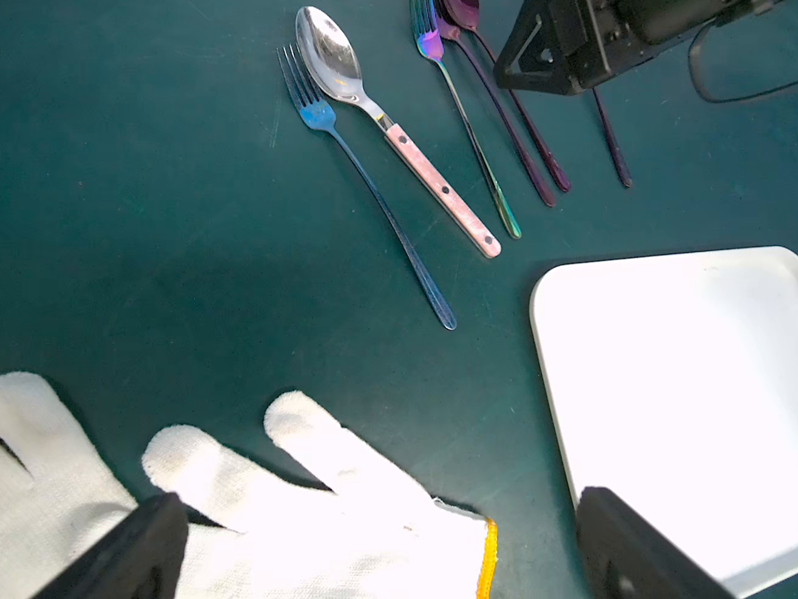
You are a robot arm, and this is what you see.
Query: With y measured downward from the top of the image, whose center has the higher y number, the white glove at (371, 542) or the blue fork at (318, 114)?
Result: the white glove
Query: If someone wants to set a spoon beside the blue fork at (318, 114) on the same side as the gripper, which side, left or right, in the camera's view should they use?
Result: right
